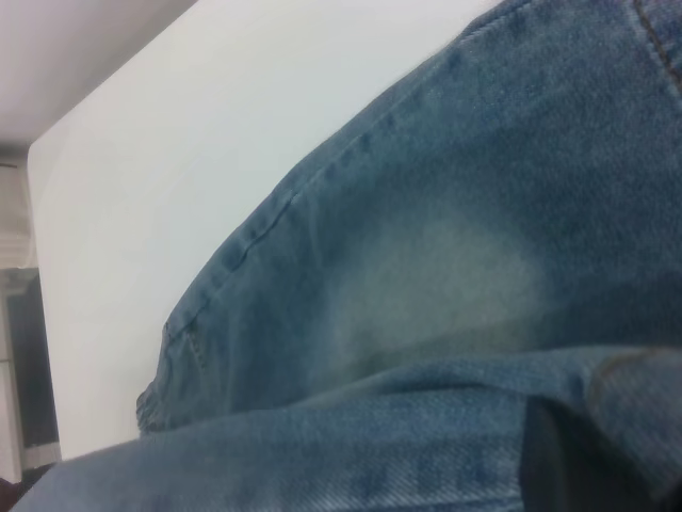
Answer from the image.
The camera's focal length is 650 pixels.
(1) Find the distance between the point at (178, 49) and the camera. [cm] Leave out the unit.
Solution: 49.9
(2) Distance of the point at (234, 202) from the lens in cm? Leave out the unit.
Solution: 44.3
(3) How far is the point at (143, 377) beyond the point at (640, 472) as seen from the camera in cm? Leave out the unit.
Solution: 46.5
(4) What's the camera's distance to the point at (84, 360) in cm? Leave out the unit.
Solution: 68.1
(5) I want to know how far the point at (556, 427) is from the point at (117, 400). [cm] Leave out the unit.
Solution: 58.3
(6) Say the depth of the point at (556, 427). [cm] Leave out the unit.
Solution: 10.5
